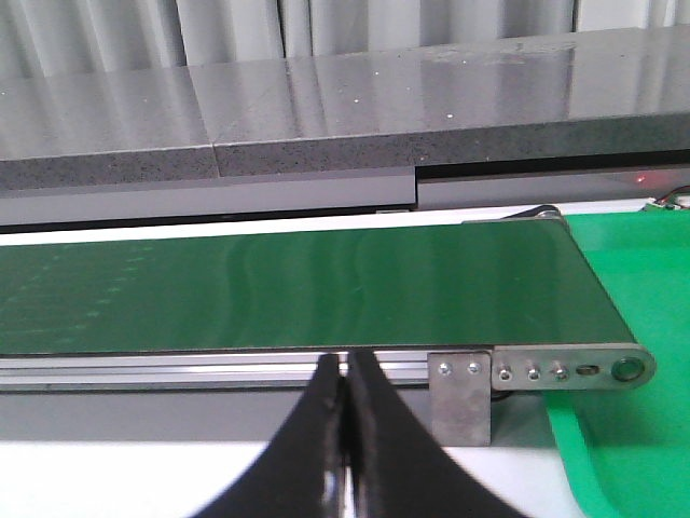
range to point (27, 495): 0.320 m
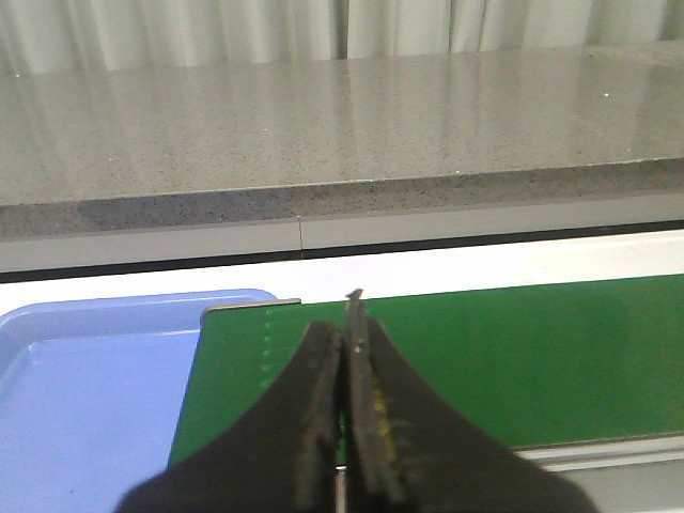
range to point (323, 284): 0.563 m
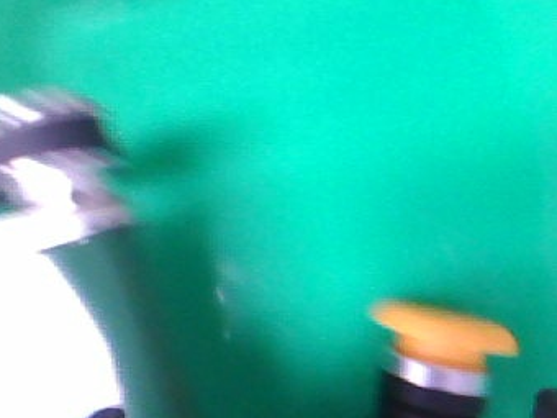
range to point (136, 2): 0.245 m
